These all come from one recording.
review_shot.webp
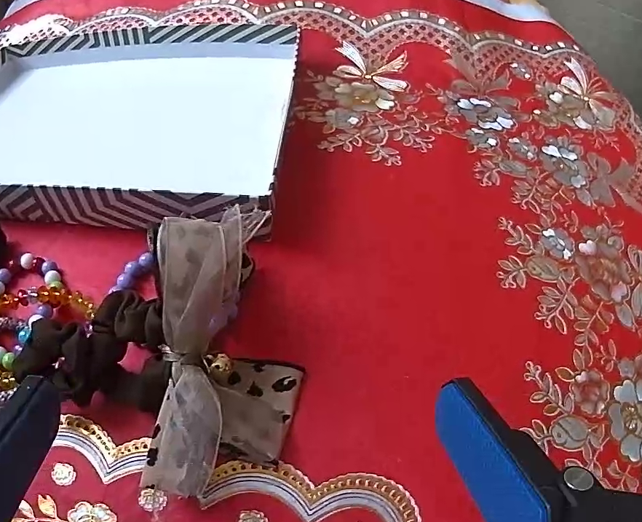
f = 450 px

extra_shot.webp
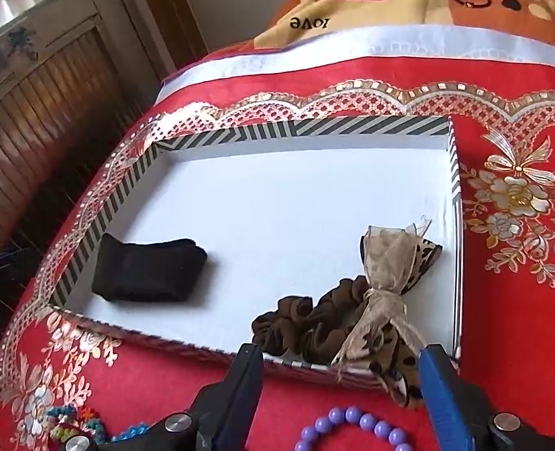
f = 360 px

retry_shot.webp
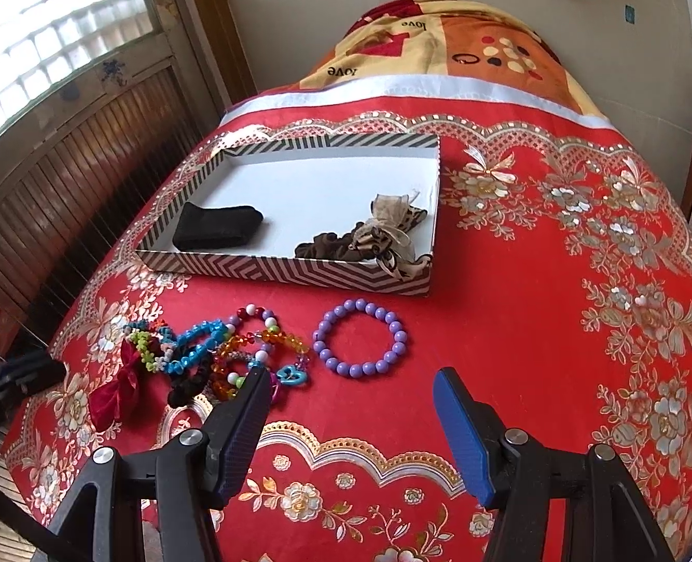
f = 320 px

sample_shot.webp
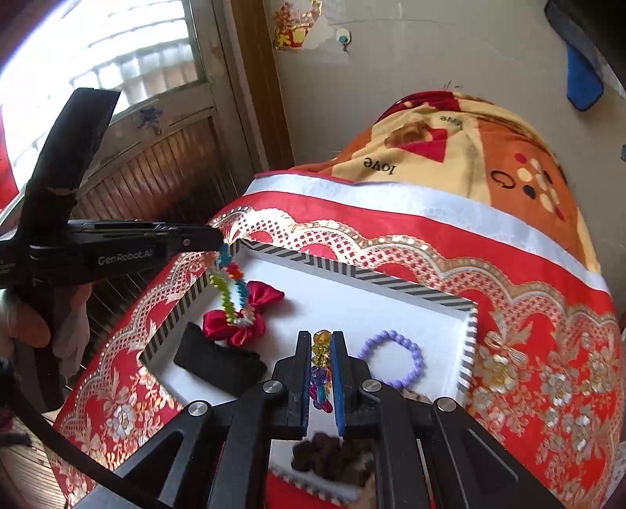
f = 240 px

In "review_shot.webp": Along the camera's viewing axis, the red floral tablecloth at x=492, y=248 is 262 mm out.
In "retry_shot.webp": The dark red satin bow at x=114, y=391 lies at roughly 218 mm from the camera.
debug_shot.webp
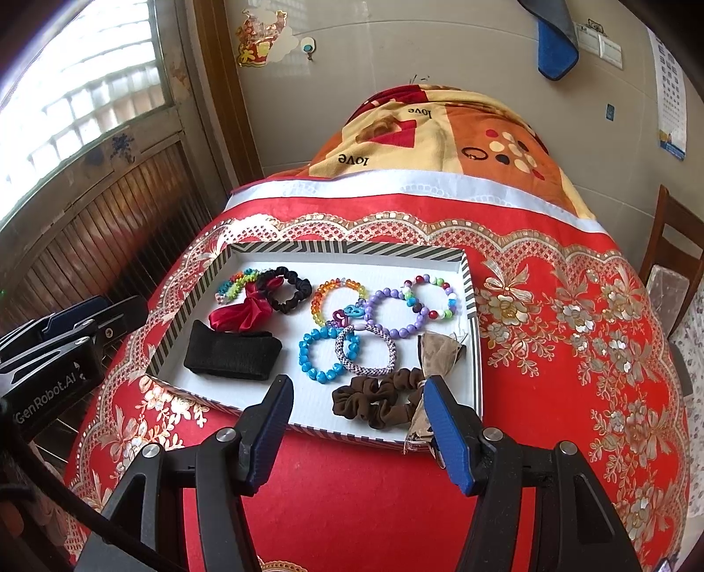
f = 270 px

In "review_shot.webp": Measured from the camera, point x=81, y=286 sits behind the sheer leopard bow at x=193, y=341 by 51 mm.
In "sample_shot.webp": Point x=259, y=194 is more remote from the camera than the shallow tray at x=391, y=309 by 144 mm.
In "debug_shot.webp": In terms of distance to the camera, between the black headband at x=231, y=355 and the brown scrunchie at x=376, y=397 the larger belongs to the black headband.
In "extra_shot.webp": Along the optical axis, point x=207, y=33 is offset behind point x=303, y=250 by 503 mm.
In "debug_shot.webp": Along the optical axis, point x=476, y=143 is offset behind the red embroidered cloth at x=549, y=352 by 175 mm.
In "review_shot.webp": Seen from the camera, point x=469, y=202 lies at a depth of 286 mm.
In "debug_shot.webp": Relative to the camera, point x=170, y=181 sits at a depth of 462 mm.
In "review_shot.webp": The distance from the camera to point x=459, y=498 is 174 mm.
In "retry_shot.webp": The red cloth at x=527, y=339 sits 209 mm from the camera.
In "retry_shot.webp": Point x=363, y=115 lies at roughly 425 mm from the camera.
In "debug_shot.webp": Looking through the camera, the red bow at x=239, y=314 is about 277 mm away.
